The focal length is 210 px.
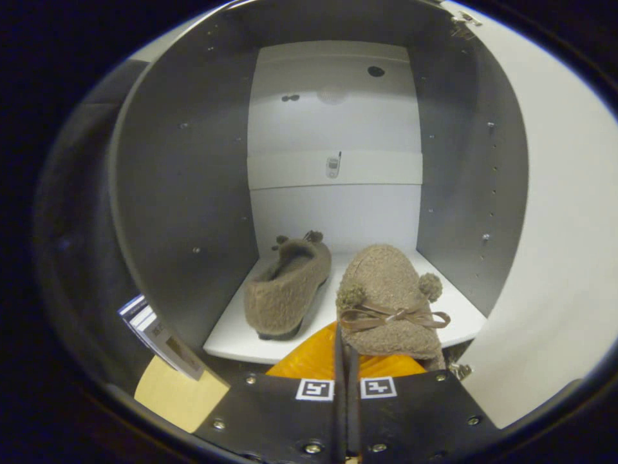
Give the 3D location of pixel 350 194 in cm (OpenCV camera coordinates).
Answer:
(7.7, -8.3, 39.2)

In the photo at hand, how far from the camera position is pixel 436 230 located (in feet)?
1.071

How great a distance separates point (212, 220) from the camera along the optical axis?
0.261 meters

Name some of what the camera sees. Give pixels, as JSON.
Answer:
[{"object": "printed label", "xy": [155, 332]}]

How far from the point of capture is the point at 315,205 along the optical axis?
0.404 m

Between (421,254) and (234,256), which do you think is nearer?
(234,256)

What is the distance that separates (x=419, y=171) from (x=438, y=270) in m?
0.226

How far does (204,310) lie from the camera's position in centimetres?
21.3

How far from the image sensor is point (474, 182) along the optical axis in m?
0.205

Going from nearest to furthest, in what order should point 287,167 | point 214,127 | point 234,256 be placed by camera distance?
point 214,127
point 234,256
point 287,167

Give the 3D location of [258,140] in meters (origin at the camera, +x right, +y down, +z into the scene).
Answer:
(-0.105, -0.200, 0.368)

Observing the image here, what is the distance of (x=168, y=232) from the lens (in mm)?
173

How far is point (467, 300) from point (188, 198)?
0.387 metres

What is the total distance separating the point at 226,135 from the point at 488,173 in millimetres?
366

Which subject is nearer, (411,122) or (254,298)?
(254,298)

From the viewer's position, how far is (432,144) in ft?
0.993

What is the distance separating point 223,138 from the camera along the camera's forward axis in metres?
0.272

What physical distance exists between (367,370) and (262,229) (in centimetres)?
38.0
